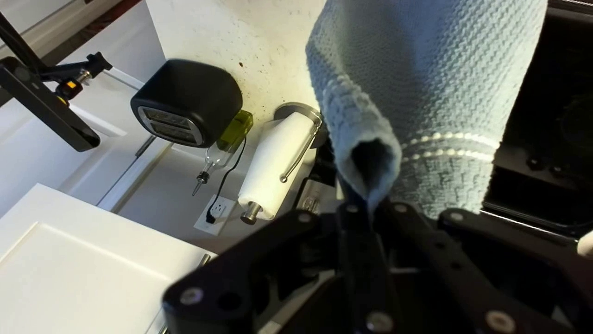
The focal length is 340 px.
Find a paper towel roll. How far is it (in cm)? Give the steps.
Position in the image: (264, 190)
Endpoints: (254, 155), (297, 173)
Size in pixels = √((297 - 254)² + (173 - 155)²) = 47 px
Actual size ≈ 12.2 cm
Distance = focal length · actual size / size in pixels = 340 · 12.2 / 47 = 88.3 cm
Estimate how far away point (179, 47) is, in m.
0.927
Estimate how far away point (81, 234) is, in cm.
63.2
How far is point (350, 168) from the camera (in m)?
0.137
